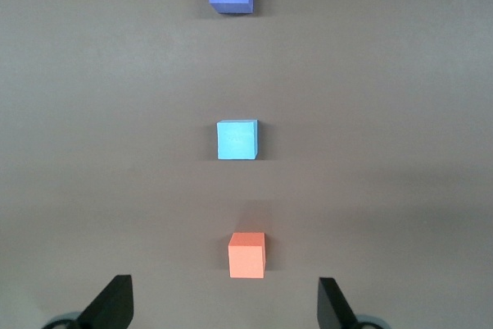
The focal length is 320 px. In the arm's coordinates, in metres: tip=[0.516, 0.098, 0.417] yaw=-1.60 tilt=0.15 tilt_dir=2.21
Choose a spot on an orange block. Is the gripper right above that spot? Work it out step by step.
Orange block: pixel (246, 245)
Going straight down, the gripper lands at: (268, 153)
Offset right in the picture ≈ -0.037 m
Offset up in the picture ≈ -0.157 m
Picture right, in the arm's axes = (cos(yaw), sin(yaw)) = (cos(-1.60), sin(-1.60)) = (-0.029, -1.000)
Picture up, in the arm's axes = (-sin(yaw), cos(yaw)) = (1.000, -0.029)
Move = offset right × picture right + offset up × picture up = -0.037 × (-0.029, -1.000) + (-0.157) × (1.000, -0.029) = (-0.156, 0.042) m
Goal = tip + move = (0.516, 0.098) + (-0.156, 0.042) = (0.360, 0.140) m
Distance to move = √((-0.156)² + 0.042²) = 0.162 m
Lined up (within 0.02 m)? 0.162 ≥ 0.02, so no
